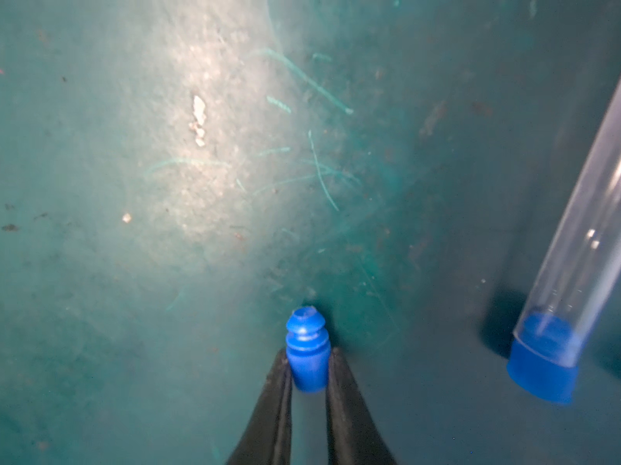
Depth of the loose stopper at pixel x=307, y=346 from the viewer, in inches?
3.4 inches
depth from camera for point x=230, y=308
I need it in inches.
3.8 inches
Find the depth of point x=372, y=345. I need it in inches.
3.8 inches
